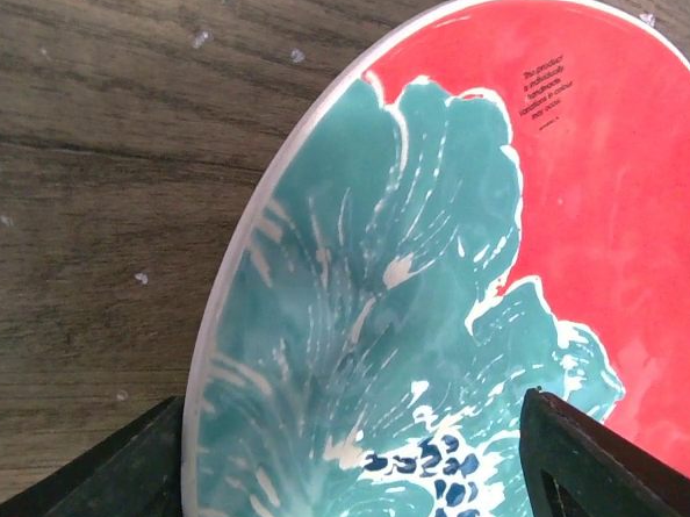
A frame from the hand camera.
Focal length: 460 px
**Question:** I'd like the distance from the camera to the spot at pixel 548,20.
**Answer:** 12.0 cm

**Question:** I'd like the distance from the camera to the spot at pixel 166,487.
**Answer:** 7.7 cm

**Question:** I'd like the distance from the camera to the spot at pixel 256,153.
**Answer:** 12.4 cm

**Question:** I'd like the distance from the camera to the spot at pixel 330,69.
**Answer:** 13.1 cm

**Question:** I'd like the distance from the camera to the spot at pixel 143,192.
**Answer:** 11.3 cm

